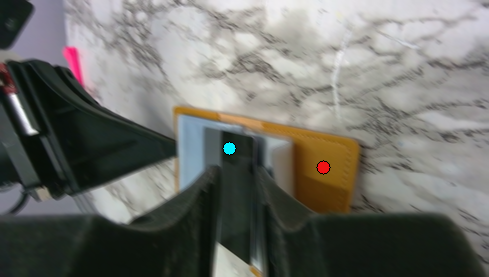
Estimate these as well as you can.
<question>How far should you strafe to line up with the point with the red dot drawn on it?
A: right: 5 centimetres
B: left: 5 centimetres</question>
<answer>A</answer>
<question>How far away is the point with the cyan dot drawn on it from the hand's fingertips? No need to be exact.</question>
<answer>2 centimetres.</answer>
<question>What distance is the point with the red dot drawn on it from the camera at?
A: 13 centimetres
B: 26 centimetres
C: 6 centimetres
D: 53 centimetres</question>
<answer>A</answer>
